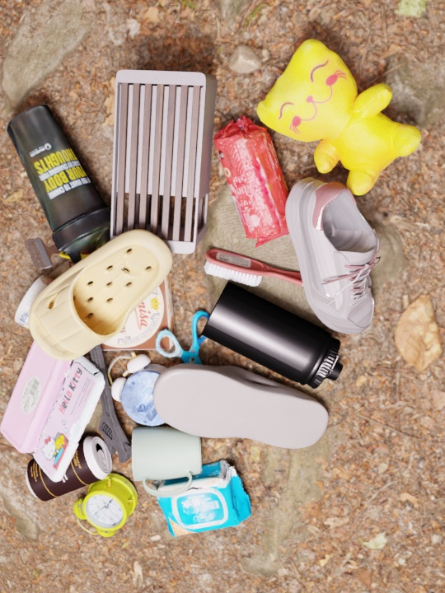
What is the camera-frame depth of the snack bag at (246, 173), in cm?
101.9
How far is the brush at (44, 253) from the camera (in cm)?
108.2
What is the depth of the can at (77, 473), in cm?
121.3
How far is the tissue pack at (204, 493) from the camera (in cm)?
117.8
